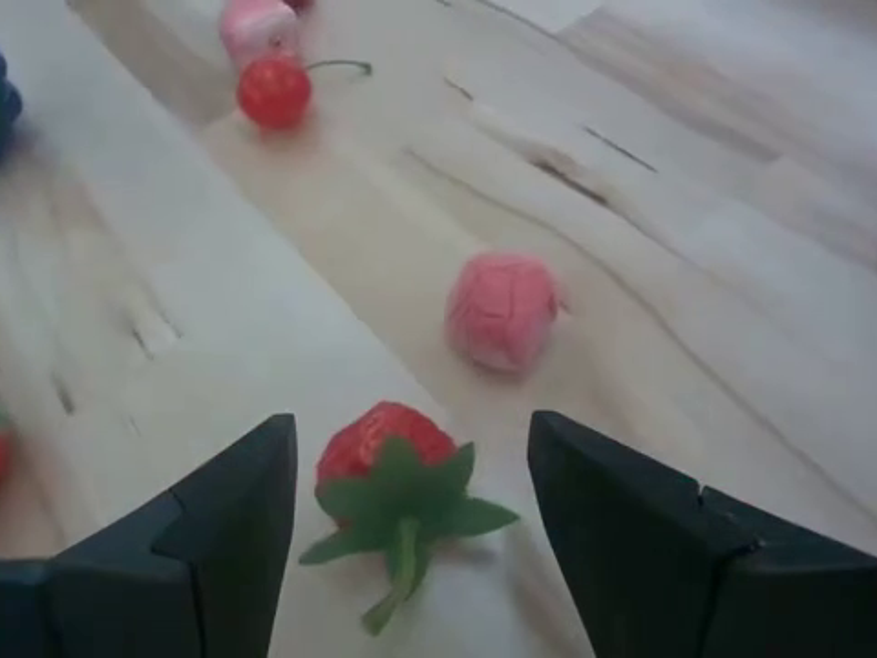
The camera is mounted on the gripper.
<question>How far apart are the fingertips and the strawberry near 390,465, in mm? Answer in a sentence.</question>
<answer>The separation between the fingertips and the strawberry near 390,465 measures 9 mm.</answer>
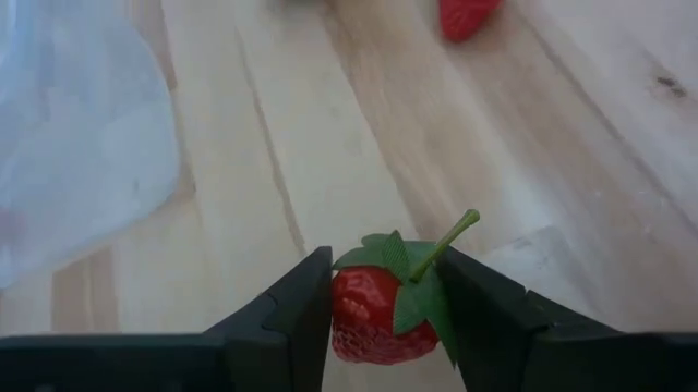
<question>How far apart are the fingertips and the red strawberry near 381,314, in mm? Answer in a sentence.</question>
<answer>The separation between the fingertips and the red strawberry near 381,314 measures 24 mm.</answer>
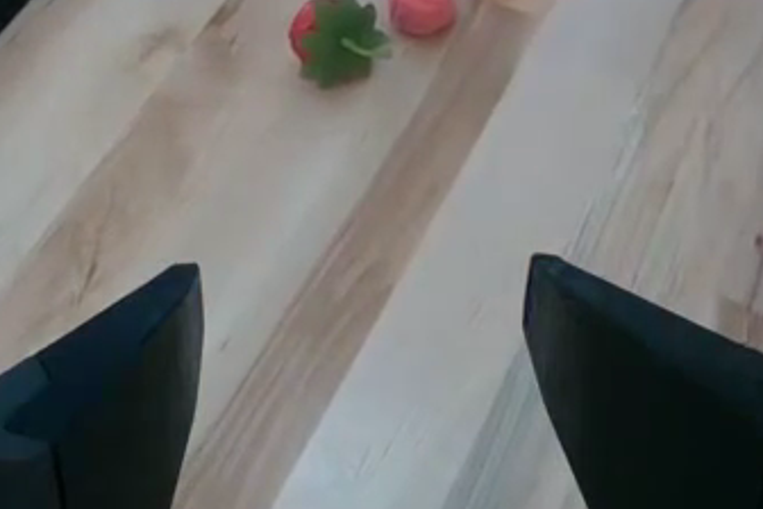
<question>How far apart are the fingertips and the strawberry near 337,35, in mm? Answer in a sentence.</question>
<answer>The separation between the fingertips and the strawberry near 337,35 measures 182 mm.</answer>
